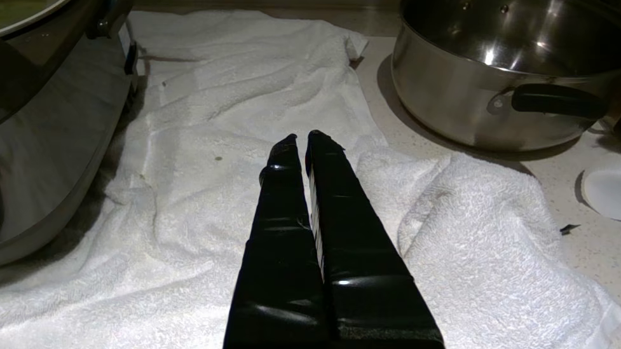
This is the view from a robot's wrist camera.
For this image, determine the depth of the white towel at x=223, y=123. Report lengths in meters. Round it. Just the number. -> 0.47
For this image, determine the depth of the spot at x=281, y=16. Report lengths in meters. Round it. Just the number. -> 0.65
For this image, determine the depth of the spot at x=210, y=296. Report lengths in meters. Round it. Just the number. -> 0.31
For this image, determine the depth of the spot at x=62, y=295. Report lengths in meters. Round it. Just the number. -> 0.30
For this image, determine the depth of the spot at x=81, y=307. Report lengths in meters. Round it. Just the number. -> 0.30
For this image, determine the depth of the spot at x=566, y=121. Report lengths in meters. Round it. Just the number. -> 0.40
